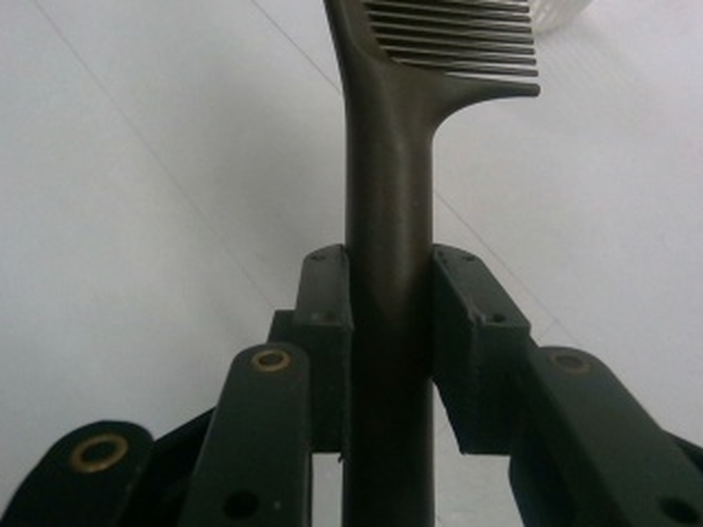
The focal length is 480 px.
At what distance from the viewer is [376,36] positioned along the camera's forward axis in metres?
0.09

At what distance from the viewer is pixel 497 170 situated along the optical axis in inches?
9.19

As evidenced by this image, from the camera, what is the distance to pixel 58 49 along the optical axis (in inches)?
8.64

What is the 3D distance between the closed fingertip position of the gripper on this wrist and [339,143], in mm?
129

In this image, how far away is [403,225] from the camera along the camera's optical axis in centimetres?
8.2

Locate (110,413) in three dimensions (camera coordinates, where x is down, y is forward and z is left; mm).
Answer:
(52, 164, 84)

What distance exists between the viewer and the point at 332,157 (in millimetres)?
221

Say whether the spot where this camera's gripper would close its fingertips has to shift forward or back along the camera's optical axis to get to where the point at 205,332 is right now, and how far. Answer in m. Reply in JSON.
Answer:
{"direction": "forward", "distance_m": 0.068}

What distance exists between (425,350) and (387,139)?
0.04 metres

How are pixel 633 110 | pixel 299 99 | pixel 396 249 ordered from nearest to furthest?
pixel 396 249, pixel 299 99, pixel 633 110

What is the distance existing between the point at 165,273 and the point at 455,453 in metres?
0.13

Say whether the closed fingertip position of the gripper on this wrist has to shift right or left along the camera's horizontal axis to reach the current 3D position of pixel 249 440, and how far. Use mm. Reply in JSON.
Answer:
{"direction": "left", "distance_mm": 18}

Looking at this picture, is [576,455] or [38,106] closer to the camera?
[576,455]

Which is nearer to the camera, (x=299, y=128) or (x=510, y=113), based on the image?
(x=299, y=128)

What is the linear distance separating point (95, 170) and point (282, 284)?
0.09 m

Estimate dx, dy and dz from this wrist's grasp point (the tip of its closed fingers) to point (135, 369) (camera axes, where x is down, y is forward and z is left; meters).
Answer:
(0.032, 0.058, 0.085)

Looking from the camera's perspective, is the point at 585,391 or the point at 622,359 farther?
the point at 622,359

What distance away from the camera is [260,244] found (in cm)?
19.8

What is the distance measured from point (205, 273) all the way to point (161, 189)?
0.04 metres

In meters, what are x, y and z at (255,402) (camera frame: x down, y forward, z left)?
(0.017, 0.059, 0.012)

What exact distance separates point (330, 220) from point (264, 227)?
28 mm

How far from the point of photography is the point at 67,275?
18.0cm

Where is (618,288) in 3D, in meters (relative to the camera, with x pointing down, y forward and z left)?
(0.011, 0.218, -0.121)

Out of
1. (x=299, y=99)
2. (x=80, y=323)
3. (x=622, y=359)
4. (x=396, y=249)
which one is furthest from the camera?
(x=299, y=99)

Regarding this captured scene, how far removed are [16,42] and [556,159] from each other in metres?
0.27

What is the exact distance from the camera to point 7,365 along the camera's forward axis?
0.16m

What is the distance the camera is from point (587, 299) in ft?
0.70
